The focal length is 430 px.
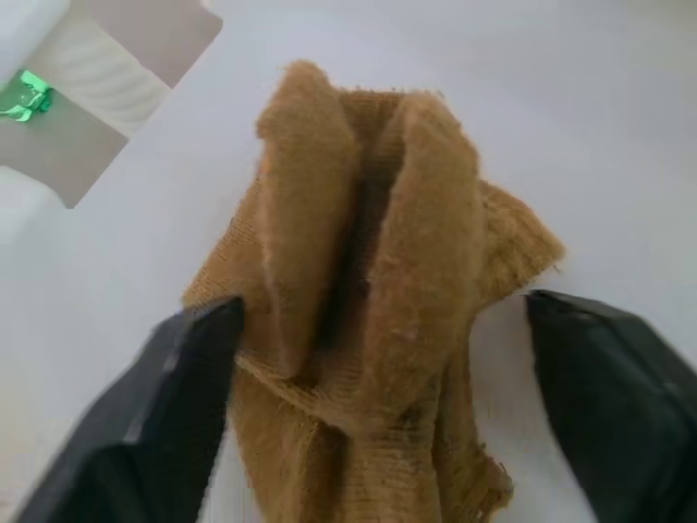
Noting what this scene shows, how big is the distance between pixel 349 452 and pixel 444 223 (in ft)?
0.167

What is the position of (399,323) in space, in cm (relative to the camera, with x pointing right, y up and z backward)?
(0.9, -1.0, -6.8)

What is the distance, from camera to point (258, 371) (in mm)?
101

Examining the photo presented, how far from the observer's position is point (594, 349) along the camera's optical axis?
7.1 centimetres

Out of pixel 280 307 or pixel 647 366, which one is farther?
pixel 280 307

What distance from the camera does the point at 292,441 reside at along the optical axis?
9.8 centimetres

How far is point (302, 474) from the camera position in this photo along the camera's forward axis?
9.1cm

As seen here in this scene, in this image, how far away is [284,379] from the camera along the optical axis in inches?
3.85

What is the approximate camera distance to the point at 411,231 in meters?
0.069

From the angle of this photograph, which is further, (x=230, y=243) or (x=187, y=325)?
(x=230, y=243)

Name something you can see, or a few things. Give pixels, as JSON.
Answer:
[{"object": "mustard-yellow sock", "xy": [370, 316]}]

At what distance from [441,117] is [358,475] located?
69 millimetres

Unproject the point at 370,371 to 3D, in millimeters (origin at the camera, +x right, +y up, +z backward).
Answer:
(5, -18, -72)

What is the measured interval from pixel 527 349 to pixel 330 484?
53mm

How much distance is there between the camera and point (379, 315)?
69 millimetres

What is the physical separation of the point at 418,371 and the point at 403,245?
21mm

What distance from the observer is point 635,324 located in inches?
2.84
